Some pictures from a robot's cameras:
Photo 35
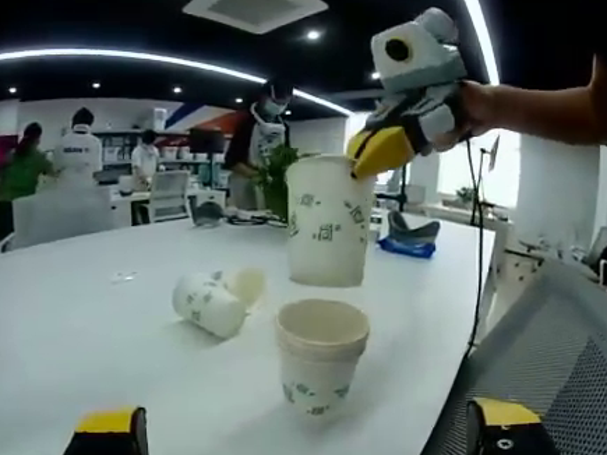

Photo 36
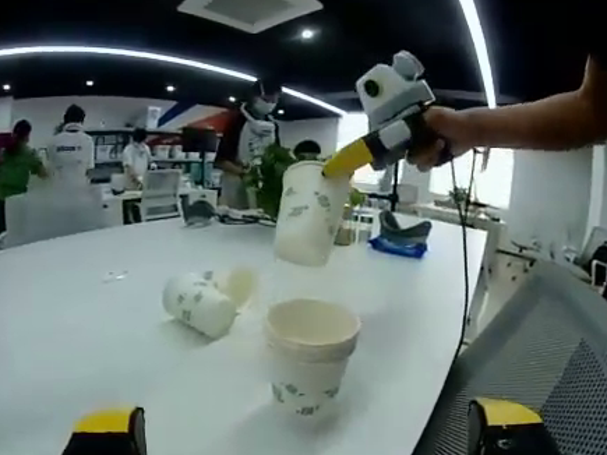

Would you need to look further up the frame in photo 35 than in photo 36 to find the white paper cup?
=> no
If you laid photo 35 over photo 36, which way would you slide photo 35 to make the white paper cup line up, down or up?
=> up
